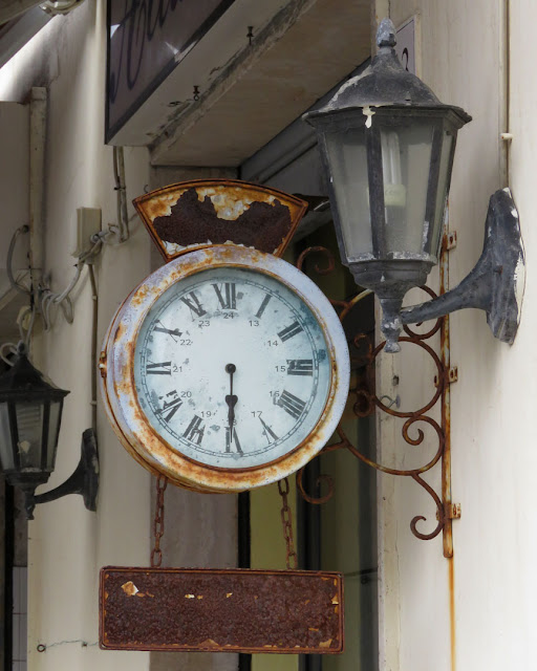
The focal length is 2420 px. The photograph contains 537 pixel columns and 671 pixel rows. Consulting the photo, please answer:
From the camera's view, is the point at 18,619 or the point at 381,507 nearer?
the point at 381,507

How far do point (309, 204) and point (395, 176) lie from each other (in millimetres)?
1979

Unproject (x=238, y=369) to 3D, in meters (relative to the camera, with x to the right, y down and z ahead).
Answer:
(-0.06, 0.07, 4.78)

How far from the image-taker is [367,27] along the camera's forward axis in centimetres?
620

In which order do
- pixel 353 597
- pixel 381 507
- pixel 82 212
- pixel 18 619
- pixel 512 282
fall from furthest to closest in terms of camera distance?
pixel 18 619
pixel 82 212
pixel 353 597
pixel 381 507
pixel 512 282

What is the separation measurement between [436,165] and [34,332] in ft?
27.5

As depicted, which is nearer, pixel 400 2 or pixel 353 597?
pixel 400 2

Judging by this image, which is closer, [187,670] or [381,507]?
[381,507]

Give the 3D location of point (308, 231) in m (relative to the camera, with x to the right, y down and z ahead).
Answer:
(0.13, -0.34, 7.98)

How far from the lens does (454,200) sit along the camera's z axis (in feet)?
15.8

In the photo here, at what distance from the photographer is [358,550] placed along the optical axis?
7.47 m

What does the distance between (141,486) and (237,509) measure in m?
0.34

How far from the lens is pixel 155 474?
4.83 metres

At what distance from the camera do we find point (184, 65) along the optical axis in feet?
22.8

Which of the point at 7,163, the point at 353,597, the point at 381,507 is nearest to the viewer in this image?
the point at 381,507

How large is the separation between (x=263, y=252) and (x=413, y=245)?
883 mm

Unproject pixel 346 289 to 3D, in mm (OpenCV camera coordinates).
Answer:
(247, -144, 7652)

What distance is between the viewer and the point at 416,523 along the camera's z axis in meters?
4.97

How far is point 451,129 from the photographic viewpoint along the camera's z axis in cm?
420

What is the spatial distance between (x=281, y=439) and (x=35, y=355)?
7876 millimetres

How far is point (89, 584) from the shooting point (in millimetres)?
9692

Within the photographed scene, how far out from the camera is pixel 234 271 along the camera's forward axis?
4.85 m

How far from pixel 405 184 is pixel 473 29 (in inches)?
27.0
